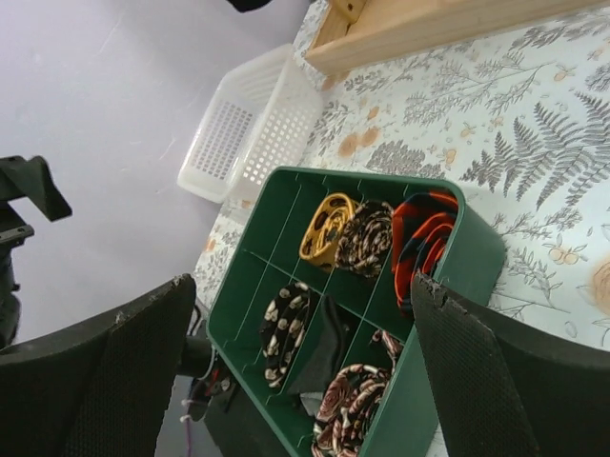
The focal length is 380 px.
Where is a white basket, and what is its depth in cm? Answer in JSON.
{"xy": [280, 116], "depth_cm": 55.5}
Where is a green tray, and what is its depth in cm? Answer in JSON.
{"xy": [282, 232], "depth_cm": 45.3}
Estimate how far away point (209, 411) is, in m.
0.572
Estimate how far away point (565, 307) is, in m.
0.254
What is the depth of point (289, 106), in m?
0.562
